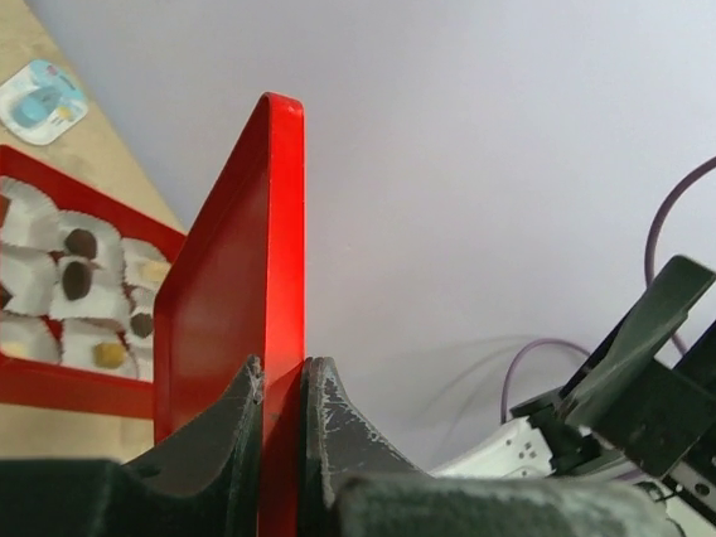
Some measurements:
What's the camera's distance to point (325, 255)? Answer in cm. 76.0
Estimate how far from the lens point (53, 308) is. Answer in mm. 451
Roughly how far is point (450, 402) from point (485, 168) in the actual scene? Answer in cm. 34.1
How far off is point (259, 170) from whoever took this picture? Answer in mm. 192
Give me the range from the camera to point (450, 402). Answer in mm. 800
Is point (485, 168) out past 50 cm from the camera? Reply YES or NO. YES
